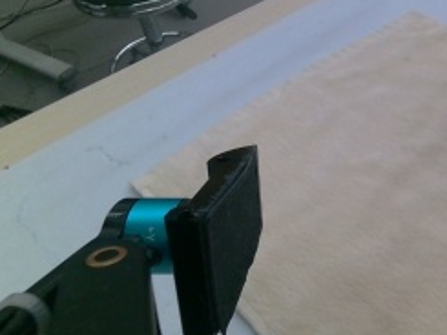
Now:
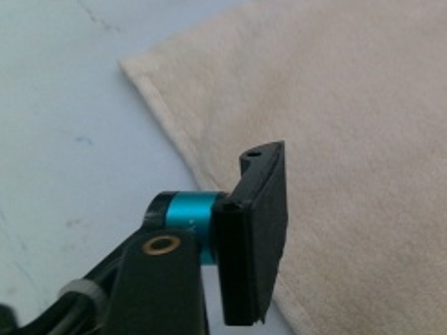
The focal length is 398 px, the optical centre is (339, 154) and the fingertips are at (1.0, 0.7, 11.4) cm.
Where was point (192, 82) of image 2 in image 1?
[174, 187]
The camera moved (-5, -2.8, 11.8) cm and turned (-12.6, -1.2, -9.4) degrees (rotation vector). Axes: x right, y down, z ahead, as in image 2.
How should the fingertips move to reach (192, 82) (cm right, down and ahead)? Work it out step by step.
Same point in image 1: (174, 187)
Lens distortion: small, but the parallax is too slight for a reliable depth
Depth ≈ 17.6 cm
Right of the camera = (x - centre x) × depth / focal length = (192 - 339) × 17.6 / 398 = -6.5 cm
Down from the camera = (y - centre y) × depth / focal length = (82 - 154) × 17.6 / 398 = -3.2 cm
Offset = (right, down, depth) - fingertips = (-6.5, -3.2, 17.6) - (1.0, 0.7, 11.4) = (-7.5, -3.9, 6.2) cm
Between the fingers? no
